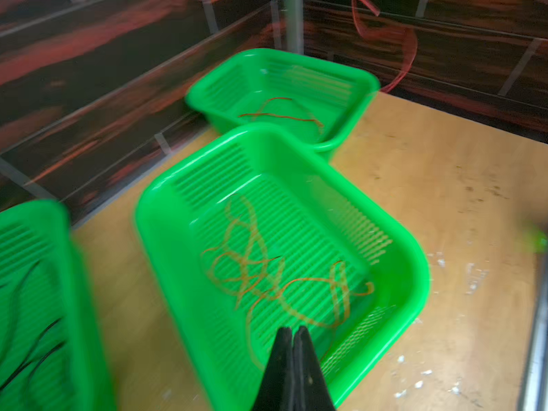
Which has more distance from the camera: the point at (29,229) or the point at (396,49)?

point at (396,49)

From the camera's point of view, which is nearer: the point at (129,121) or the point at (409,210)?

point at (409,210)

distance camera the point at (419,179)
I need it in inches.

17.2

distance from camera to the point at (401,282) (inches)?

10.7

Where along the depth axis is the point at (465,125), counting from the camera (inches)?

19.8

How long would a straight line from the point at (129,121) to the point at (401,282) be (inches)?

22.1

